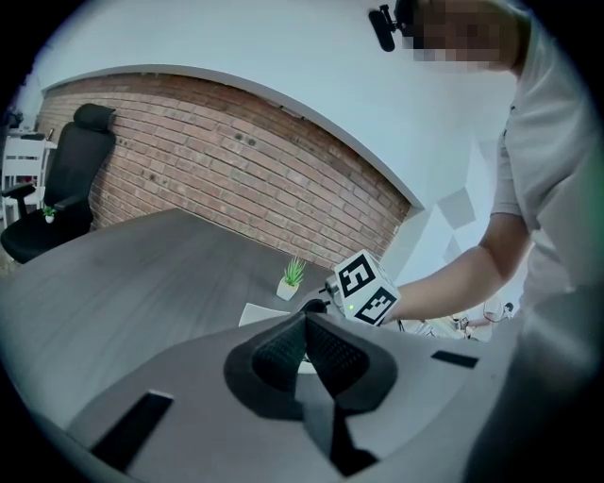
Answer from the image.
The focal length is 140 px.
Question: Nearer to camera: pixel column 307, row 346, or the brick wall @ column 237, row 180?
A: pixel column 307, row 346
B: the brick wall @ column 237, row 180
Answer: A

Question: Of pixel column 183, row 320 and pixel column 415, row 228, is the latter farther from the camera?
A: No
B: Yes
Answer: B

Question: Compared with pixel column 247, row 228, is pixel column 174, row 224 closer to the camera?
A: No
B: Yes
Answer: B

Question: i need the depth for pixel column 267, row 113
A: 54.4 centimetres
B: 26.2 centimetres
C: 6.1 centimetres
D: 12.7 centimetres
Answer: A

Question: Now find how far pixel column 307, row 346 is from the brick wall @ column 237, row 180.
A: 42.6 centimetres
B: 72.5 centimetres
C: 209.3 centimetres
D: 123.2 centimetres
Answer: B

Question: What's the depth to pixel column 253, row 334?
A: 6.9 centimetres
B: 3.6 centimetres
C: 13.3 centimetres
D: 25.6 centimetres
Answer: A

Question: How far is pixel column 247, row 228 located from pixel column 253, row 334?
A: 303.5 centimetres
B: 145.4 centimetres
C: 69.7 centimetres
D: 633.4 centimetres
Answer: C

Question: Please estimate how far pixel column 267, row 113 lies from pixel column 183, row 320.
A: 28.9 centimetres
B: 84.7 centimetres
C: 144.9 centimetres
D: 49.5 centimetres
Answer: B

